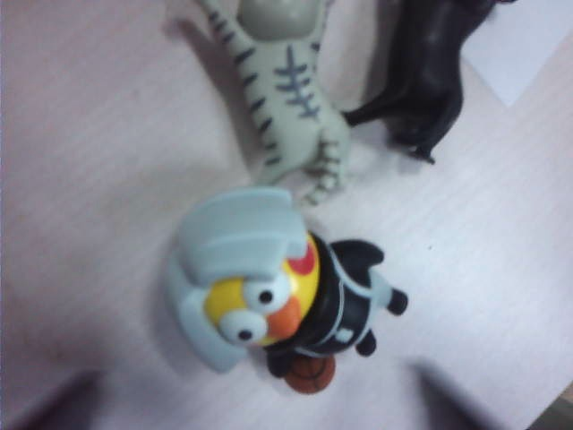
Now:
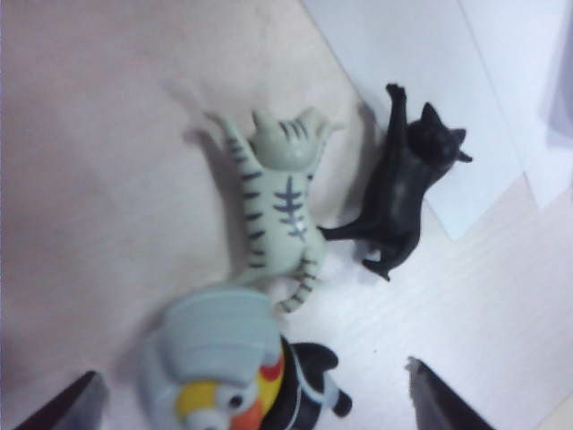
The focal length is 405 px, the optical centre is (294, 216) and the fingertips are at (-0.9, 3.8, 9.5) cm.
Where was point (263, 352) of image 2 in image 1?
[287, 242]
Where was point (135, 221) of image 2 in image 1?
[133, 137]
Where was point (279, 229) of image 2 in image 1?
[288, 113]
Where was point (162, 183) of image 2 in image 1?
[152, 88]
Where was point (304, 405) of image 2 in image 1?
[350, 300]
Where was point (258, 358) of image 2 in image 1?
[281, 248]
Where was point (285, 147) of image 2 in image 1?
[274, 8]
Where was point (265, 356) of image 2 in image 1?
[289, 245]
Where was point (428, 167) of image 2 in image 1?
[462, 9]
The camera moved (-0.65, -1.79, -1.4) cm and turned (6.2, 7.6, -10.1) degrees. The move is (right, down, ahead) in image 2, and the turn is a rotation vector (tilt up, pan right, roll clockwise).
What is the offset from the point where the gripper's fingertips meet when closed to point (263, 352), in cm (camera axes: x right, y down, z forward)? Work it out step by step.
Match in image 1: (287, 242)
Lens distortion: small
Corrected for the turn = (287, 242) rotated by (-6.2, -7.6, 10.1) degrees = (224, 280)
Parallax in y = 280 - 352 = -72 px
Pixels from centre = 280 - 216 = 64 px
Depth = (focal length * move down - pixels from centre * move ahead) / parallax = (405 * (-1.79) - 64 * (-1.4)) / (-72) = (-724.95 - (-89.6)) / (-72) = -635.35 / (-72) = 8.8 cm
Right of the camera = (x - centre x) * depth / focal length = (263 - 294) * 8.8 / 405 = -0.7 cm
Down from the camera = (y - centre y) * depth / focal length = (352 - 216) * 8.8 / 405 = 3.0 cm
From the fingertips = (right, down, depth) - fingertips = (-0.7, 3.0, 8.8) - (-0.9, 3.8, 9.5) = (0.2, -0.8, -0.7) cm
Is that point where the fingertips would close? maybe
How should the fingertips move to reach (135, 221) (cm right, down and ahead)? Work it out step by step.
Match in image 1: (133, 137)
Lens distortion: small
Corrected for the turn = (133, 137) rotated by (-6.2, -7.6, 10.1) degrees = (85, 145)
Parallax in y = 145 - 221 = -76 px
Pixels from centre = 145 - 216 = -71 px
Depth = (focal length * move down - pixels from centre * move ahead) / parallax = (405 * (-1.79) - (-71) * (-1.4)) / (-76) = (-724.95 - 99.4) / (-76) = -824.35 / (-76) = 10.8 cm
Right of the camera = (x - centre x) * depth / focal length = (135 - 294) * 10.8 / 405 = -4.2 cm
Down from the camera = (y - centre y) * depth / focal length = (221 - 216) * 10.8 / 405 = 0.1 cm
From the fingertips = (right, down, depth) - fingertips = (-4.2, 0.1, 10.8) - (-0.9, 3.8, 9.5) = (-3.3, -3.7, 1.3) cm
Is that point where the fingertips would close? no
